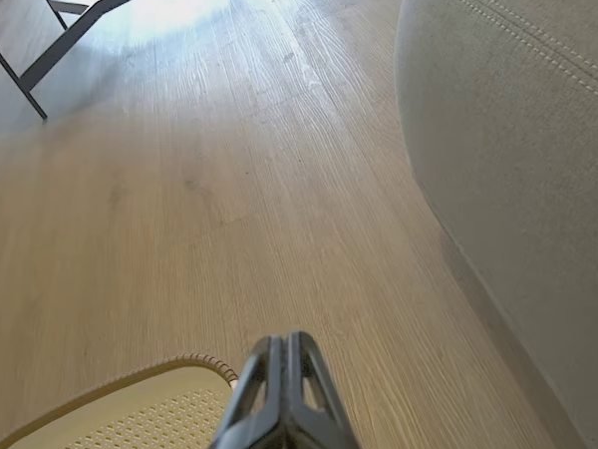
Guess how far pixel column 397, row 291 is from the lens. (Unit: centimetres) 62.1 centimetres
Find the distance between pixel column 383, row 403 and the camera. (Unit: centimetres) 52.5 centimetres
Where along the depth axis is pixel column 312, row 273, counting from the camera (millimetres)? 688 millimetres
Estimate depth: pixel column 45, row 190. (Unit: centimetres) 110.4 centimetres
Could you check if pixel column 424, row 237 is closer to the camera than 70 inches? Yes
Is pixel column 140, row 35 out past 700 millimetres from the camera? Yes
